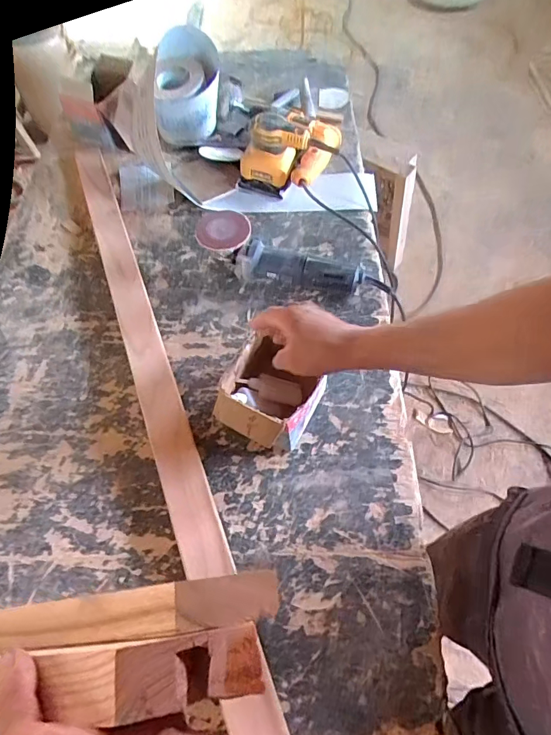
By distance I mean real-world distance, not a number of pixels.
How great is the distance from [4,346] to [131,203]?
0.383 metres

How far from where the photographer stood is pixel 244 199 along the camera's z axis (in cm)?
90.3

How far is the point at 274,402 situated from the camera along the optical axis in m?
0.644

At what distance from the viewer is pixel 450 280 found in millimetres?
1697

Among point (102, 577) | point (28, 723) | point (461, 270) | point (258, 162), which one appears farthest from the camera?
point (461, 270)

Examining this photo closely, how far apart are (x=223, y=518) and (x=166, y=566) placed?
0.093m

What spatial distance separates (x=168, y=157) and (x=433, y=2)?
6.055ft

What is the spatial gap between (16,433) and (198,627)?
52.8cm

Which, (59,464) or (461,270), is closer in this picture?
(59,464)

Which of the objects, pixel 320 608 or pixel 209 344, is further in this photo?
pixel 209 344

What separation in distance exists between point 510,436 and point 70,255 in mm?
1317

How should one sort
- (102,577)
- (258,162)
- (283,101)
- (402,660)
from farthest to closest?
(283,101) > (258,162) > (102,577) > (402,660)

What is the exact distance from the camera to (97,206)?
0.872 m

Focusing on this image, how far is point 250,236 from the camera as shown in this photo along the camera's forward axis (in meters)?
0.739

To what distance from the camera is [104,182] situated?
924 millimetres

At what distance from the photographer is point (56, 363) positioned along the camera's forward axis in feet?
2.415

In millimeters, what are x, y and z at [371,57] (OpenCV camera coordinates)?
(438, -1420, 2010)

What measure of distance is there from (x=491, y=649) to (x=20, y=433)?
0.679 metres

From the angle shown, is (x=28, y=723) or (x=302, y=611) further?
(x=302, y=611)

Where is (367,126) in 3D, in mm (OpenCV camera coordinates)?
(402, -1057, 1929)

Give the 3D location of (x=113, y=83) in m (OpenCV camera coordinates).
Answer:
(-0.361, -0.631, 0.978)

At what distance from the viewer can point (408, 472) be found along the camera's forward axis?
0.623 metres

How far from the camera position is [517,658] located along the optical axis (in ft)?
1.275
